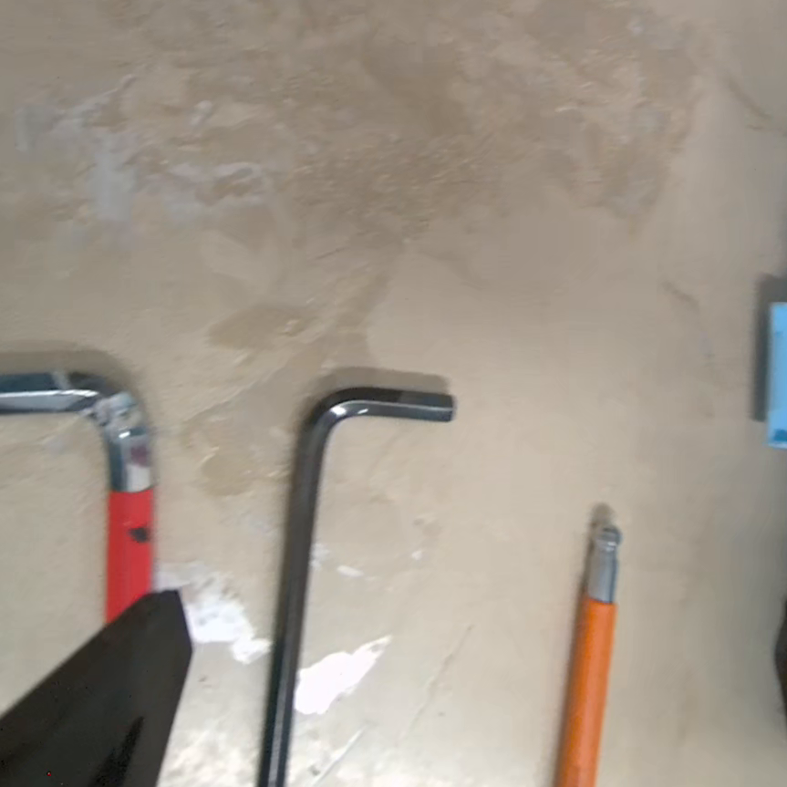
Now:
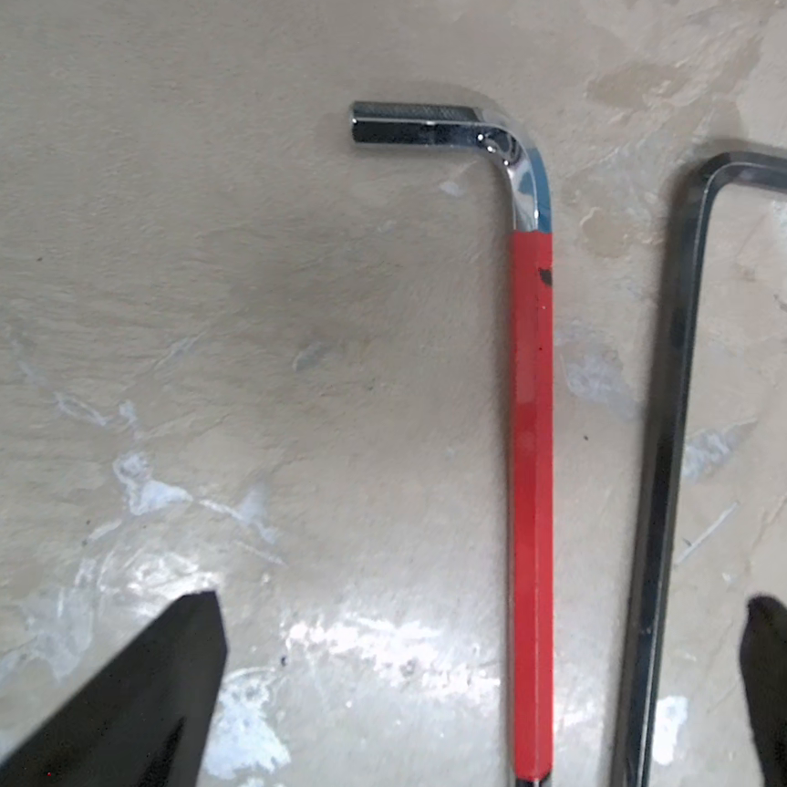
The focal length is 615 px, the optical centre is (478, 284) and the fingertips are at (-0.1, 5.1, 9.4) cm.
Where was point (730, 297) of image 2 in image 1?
[359, 520]
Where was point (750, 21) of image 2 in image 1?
[378, 259]
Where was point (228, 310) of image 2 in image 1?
out of view
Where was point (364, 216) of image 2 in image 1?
out of view
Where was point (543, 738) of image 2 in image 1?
out of view
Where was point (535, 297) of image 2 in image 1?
[129, 558]
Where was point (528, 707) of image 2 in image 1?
out of view
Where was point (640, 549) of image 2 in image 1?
out of view
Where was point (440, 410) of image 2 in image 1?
[34, 675]
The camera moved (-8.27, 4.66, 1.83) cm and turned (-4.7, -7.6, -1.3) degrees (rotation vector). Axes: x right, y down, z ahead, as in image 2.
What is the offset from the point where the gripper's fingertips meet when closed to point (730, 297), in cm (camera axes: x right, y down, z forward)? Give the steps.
Same point in image 1: (359, 520)
Lens distortion: small
With the camera's turn undone = (359, 520) rotated by (4.7, 7.6, 1.3) degrees = (440, 459)
Shift in x = 440 - 730 = -290 px
Pixels from centre = 440 - 478 = -38 px
Depth = (focal length * move right - pixels from centre * move ahead) / shift = (615 * (-8.27) - (-38) * 1.83) / (-290) = (-5086.05 - (-69.54)) / (-290) = -5016.51 / (-290) = 17.3 cm
Right of the camera = (x - centre x) * depth / focal length = (730 - 478) * 17.3 / 615 = 7.1 cm
Down from the camera = (y - centre y) * depth / focal length = (297 - 284) * 17.3 / 615 = 0.4 cm
From the fingertips = (right, down, depth) - fingertips = (7.1, 0.4, 17.3) - (-0.1, 5.1, 9.4) = (7.2, -4.7, 7.9) cm
Is that point where the fingertips would close? no
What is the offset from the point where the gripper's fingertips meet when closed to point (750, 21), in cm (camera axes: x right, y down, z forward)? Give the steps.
Same point in image 1: (378, 259)
Lens distortion: small
With the camera's turn undone = (378, 259) rotated by (4.7, 7.6, 1.3) degrees = (461, 207)
Shift in x = 461 - 750 = -289 px
Pixels from centre = 461 - 478 = -17 px
Depth = (focal length * move right - pixels from centre * move ahead) / shift = (615 * (-8.27) - (-17) * 1.83) / (-289) = (-5086.05 - (-31.11)) / (-289) = -5054.94 / (-289) = 17.5 cm
Right of the camera: about 7.8 cm
Down from the camera: about -7.0 cm
From the fingertips = (right, down, depth) - fingertips = (7.8, -7.0, 17.5) - (-0.1, 5.1, 9.4) = (7.9, -12.1, 8.1) cm
Is that point where the fingertips would close? no
